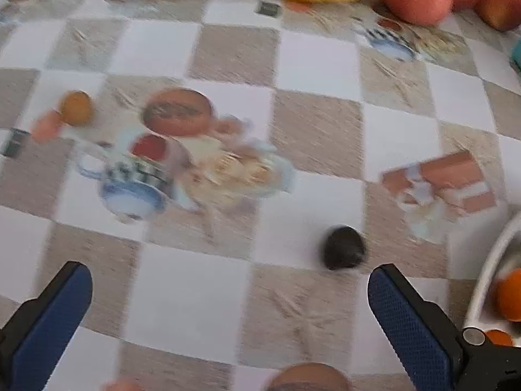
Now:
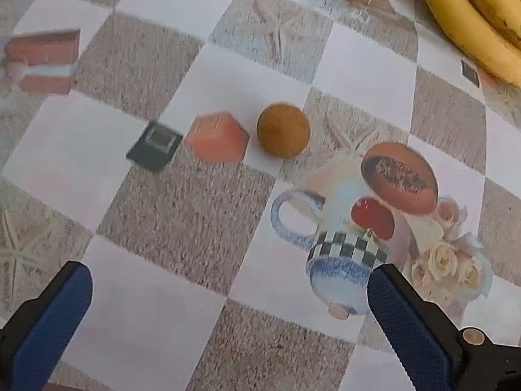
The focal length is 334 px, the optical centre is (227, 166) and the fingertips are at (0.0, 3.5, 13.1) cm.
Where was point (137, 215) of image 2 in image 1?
[6, 184]
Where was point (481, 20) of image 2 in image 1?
out of view
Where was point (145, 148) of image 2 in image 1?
[9, 145]
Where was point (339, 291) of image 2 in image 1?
[125, 204]
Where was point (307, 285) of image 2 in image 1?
[101, 203]
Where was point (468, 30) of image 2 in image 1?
out of view
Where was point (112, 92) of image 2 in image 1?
out of view
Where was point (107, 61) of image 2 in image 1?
out of view
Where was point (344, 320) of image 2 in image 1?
[130, 225]
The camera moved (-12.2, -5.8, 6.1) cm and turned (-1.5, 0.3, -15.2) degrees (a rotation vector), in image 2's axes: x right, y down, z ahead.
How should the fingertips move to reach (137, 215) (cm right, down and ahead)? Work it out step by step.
Same point in image 1: (6, 184)
Lens distortion: too large to triangulate
Estimated depth ≈ 14.7 cm
Right of the camera = (x - centre x) · depth / focal length = (137 - 227) · 14.7 / 334 = -4.0 cm
Down from the camera = (y - centre y) · depth / focal length = (215 - 166) · 14.7 / 334 = 2.2 cm
Offset = (right, down, depth) - fingertips = (-4.0, 2.2, 14.7) - (0.0, 3.5, 13.1) = (-4.0, -1.3, 1.6) cm
Between the fingers? no
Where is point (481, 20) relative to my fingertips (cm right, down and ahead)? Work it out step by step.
Same point in image 1: out of view, so can't triangulate
Estimated depth ≈ 19.3 cm
Right of the camera ≈ 20.6 cm
Down from the camera ≈ -11.9 cm
Offset = (right, down, depth) - fingertips = (20.6, -11.9, 19.3) - (0.0, 3.5, 13.1) = (20.6, -15.4, 6.2) cm
Between the fingers? no
